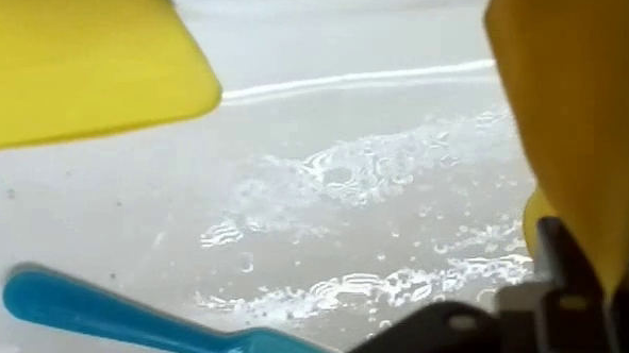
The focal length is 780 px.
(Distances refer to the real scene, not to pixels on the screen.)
est. distance point (0, 118) to point (308, 153): 149 mm
distance camera to point (308, 153): 327 mm
greater camera distance (point (29, 220), point (624, 132)): Point (29, 220)
